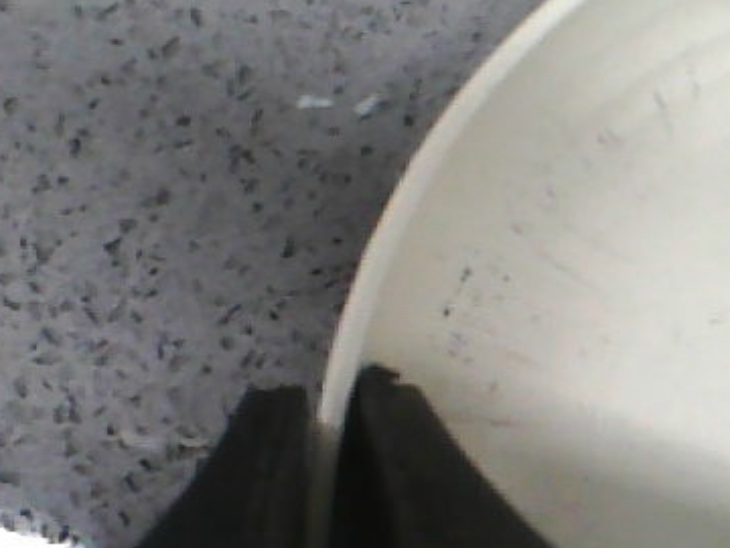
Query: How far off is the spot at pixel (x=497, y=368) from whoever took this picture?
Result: The depth is 14.6 centimeters.
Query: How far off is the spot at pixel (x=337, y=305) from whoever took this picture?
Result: The depth is 14.9 centimeters.
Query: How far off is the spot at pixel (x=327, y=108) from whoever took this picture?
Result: The depth is 15.3 centimeters.
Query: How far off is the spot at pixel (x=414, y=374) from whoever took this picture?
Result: The depth is 14.3 centimeters.
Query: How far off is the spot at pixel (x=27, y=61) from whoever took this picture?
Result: The depth is 15.0 centimeters.
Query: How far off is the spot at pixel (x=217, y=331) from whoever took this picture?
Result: The depth is 14.7 centimeters.
